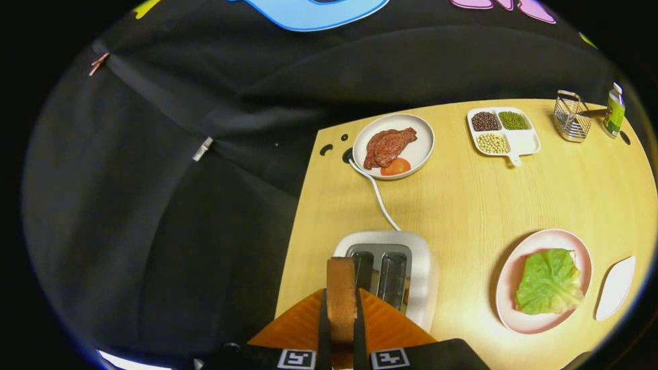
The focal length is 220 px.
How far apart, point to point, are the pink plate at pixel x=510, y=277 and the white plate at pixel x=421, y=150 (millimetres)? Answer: Approximately 363 mm
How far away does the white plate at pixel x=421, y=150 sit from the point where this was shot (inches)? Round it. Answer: Approximately 19 in
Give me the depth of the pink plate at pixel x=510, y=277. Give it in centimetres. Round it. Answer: Approximately 23 cm
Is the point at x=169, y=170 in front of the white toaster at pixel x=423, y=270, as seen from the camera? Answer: No
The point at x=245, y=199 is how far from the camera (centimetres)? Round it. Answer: Approximately 82 cm
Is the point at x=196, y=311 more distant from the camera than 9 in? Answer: Yes
